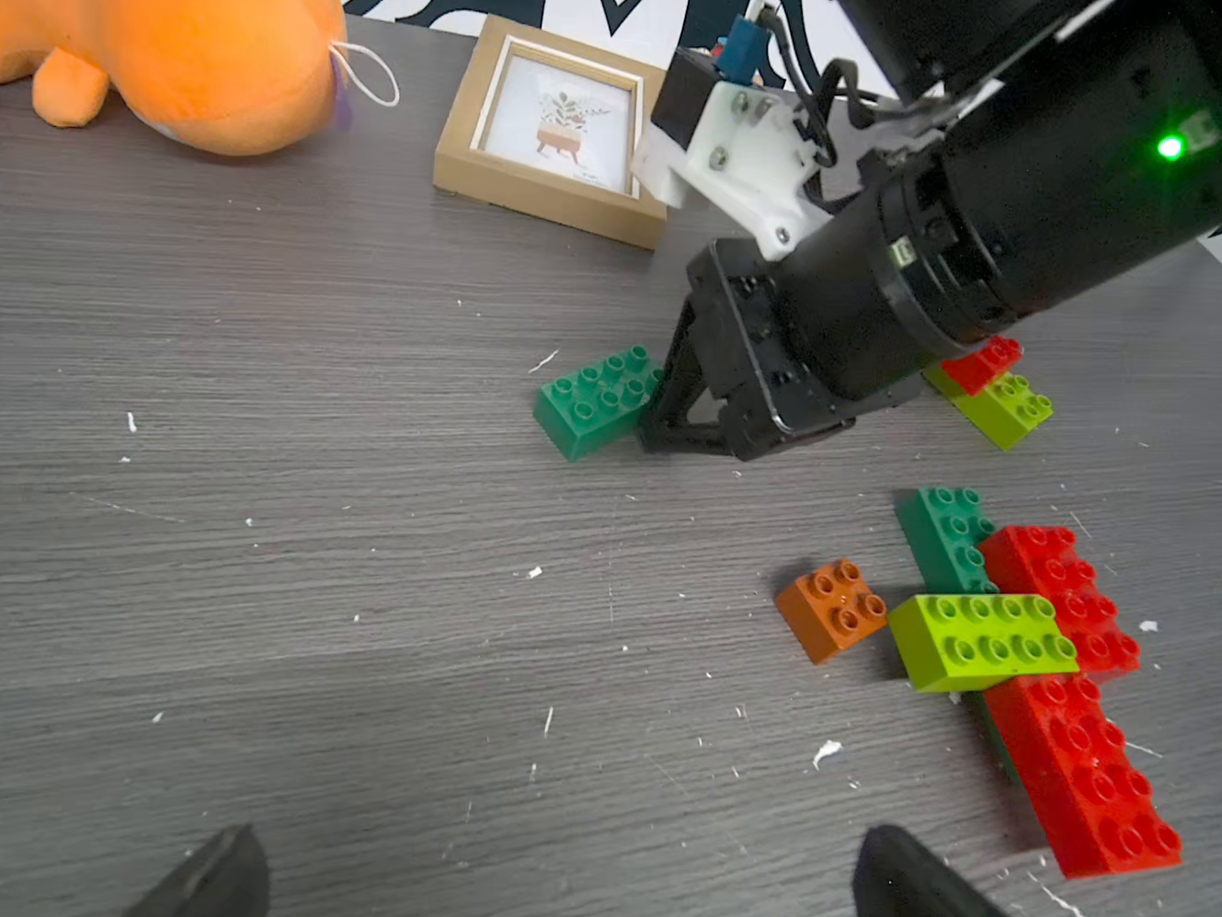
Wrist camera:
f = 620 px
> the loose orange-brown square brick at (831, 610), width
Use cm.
about 3.8 cm
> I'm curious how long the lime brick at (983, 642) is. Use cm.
about 6.7 cm
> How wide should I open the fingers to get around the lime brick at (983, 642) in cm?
about 3.6 cm
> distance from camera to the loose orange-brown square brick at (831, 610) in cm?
about 25.8 cm
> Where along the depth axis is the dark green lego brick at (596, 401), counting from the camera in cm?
about 29.1 cm
